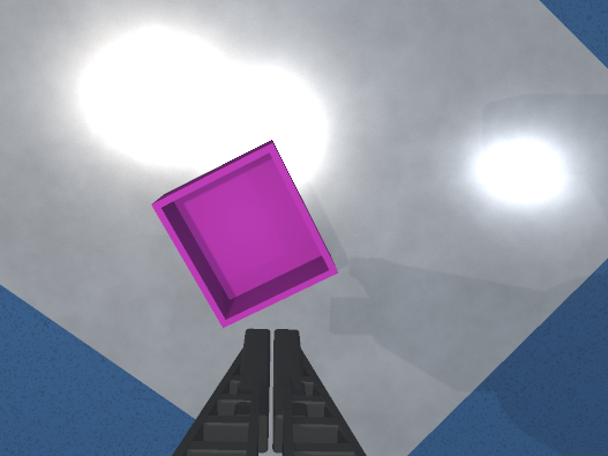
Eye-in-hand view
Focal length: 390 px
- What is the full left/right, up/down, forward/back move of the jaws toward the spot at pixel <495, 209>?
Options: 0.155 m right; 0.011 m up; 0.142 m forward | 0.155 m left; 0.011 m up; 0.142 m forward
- 0.155 m right; 0.011 m up; 0.142 m forward
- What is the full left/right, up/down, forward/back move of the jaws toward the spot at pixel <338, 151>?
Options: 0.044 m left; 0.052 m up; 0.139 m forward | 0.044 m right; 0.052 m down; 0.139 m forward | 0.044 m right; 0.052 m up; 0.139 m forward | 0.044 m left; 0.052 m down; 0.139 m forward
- 0.044 m right; 0.052 m up; 0.139 m forward
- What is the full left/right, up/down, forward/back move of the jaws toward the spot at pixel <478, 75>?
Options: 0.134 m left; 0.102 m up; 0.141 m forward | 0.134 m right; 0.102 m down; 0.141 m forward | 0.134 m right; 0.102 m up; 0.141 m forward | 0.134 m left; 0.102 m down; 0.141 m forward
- 0.134 m right; 0.102 m up; 0.141 m forward
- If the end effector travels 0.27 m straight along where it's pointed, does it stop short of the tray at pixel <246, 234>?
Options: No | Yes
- No
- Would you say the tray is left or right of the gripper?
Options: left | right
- left
